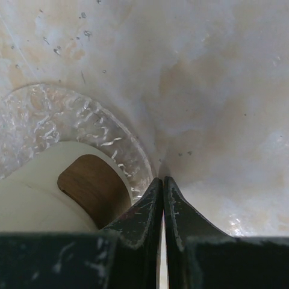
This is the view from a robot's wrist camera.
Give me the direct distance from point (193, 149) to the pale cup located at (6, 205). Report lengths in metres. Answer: 0.086 m
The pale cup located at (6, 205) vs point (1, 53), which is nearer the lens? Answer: the pale cup located at (6, 205)
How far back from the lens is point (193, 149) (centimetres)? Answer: 13.3 cm
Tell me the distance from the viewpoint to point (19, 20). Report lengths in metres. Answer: 0.134 m
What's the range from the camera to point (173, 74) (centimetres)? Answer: 11.7 cm
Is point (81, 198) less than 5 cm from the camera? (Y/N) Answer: N
